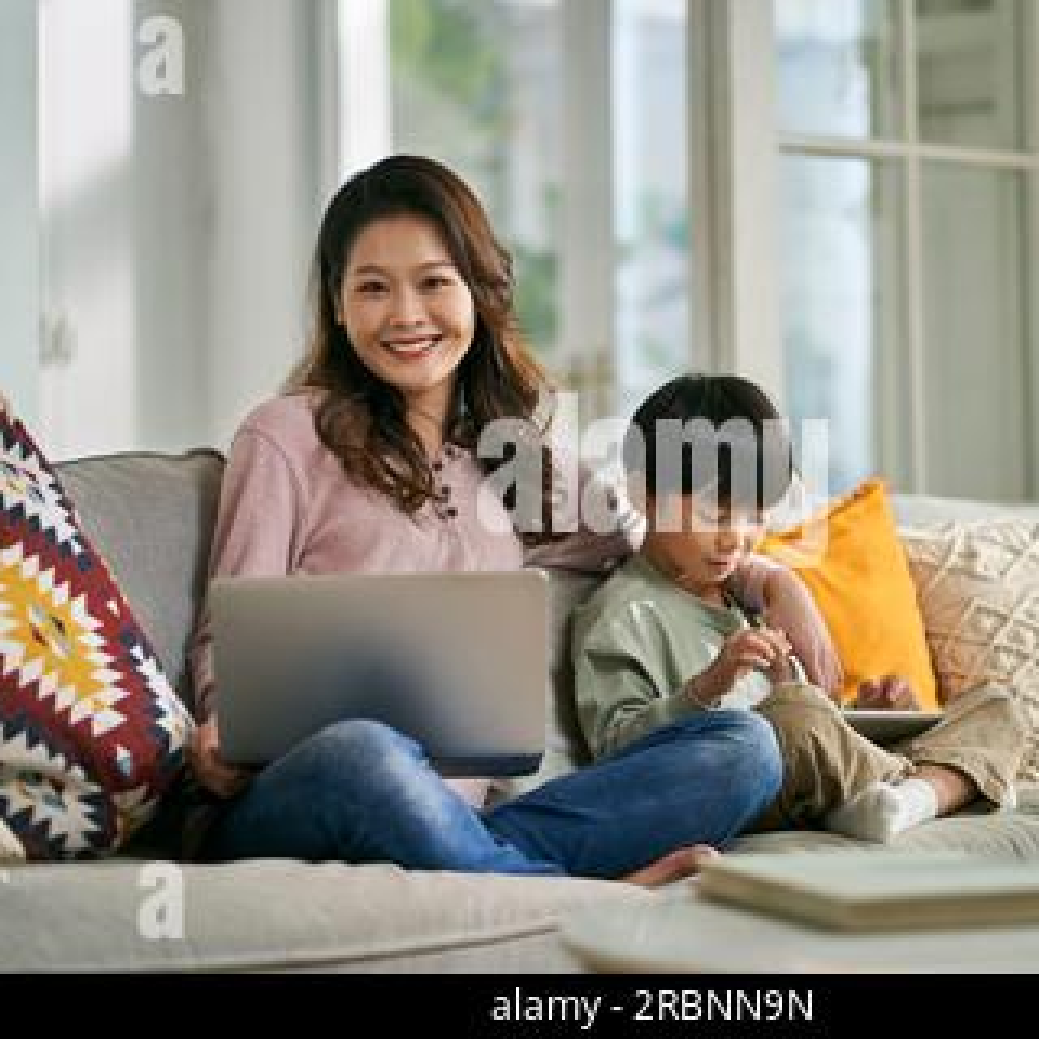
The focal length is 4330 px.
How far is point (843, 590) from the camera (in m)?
5.501
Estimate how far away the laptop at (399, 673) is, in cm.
387.9
